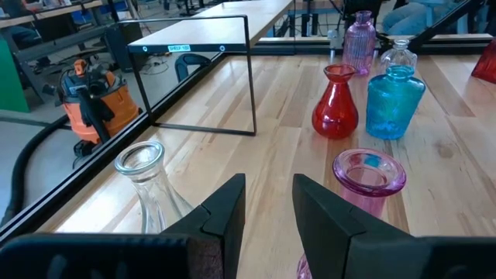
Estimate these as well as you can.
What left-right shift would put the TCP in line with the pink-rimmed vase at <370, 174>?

5.2 cm right

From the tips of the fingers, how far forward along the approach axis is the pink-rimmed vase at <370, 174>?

1.9 cm

